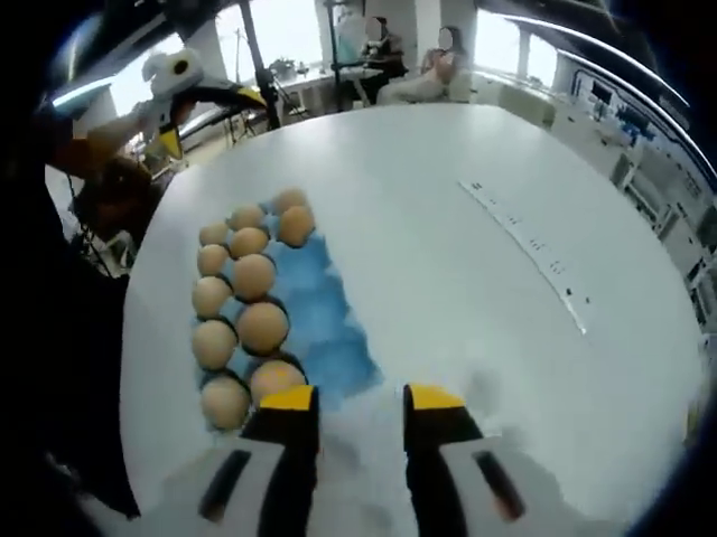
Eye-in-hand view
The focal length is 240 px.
How much extra depth does the surface at x=439, y=160 have over the surface at x=436, y=285 in millimeters?
Answer:
146 mm
Tell me the distance between the camera and the surface at x=348, y=463. (in millimeters)
Answer:
129 mm
Find the distance between the surface at x=345, y=410 and the camera. (in millimeters)
Answer:
152 mm
What's the camera's distance to the surface at x=163, y=231 in millimeters?
Answer:
254 mm
need distance the surface at x=163, y=231 to the surface at x=436, y=285
(in millimeters)
Answer:
380 mm
Which lies at a shorter distance from the camera: the surface at x=389, y=132 or the surface at x=184, y=226?
Answer:
The surface at x=184, y=226
Give an estimate of the distance between the surface at x=348, y=463 and the surface at x=345, y=410. (in millimeters)
Answer:
44 mm
Find the distance between the surface at x=389, y=132 and the surface at x=184, y=226. (in millimeters)
Answer:
424 mm
